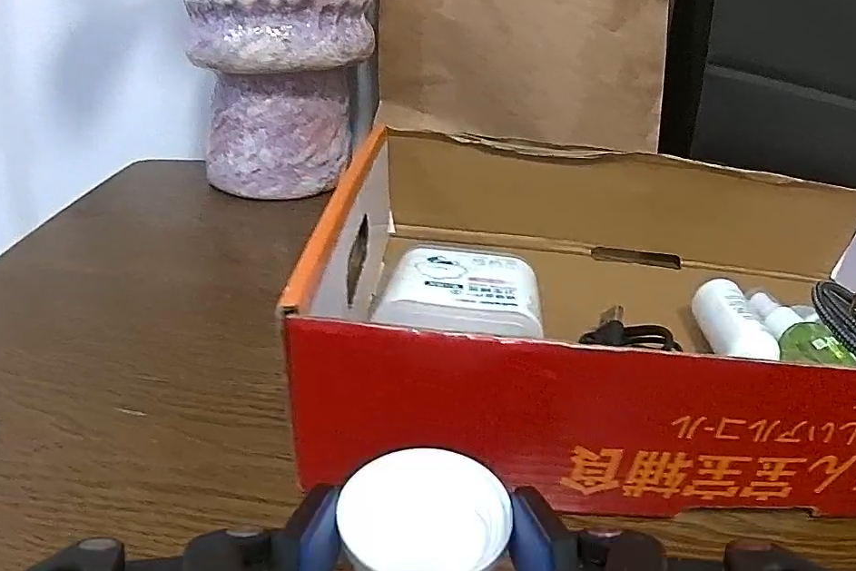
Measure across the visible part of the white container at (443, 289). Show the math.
Actual size ≈ 6.0 cm
Edges: (388, 284), (538, 297)
Size in the image = √((538 − 388)² + (297 − 284)²) = 151 px
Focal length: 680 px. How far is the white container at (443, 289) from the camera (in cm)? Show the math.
Distance from the camera = focal length × actual size ÷ size in the image = 680 × 6.0 ÷ 151 = 27.0 cm
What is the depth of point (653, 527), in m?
0.22
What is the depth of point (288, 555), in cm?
10.5
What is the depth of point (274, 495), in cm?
22.6
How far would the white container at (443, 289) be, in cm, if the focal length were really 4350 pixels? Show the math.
Distance from the camera = focal length × actual size ÷ size in the image = 4350 × 6.0 ÷ 151 = 172.8 cm
